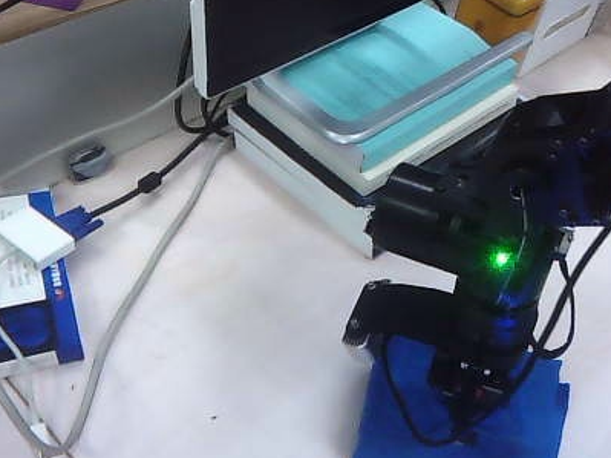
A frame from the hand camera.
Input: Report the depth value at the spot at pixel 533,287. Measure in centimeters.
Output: The spot at pixel 533,287 sits 43.3 cm from the camera.
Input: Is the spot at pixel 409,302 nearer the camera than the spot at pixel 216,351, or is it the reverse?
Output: Of the two, the spot at pixel 409,302 and the spot at pixel 216,351, the one nearest the camera is the spot at pixel 409,302.
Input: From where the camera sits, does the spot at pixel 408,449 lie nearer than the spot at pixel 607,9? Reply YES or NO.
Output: YES
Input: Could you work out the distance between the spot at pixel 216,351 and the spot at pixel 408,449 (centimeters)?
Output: Straight-line distance, the spot at pixel 216,351 to the spot at pixel 408,449: 18.4 cm.
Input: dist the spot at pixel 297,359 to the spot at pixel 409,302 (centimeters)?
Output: The segment joining the spot at pixel 297,359 and the spot at pixel 409,302 has a length of 13.5 cm.
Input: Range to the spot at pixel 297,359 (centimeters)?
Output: Relative to the camera, the spot at pixel 297,359 sits at a depth of 60.5 cm.
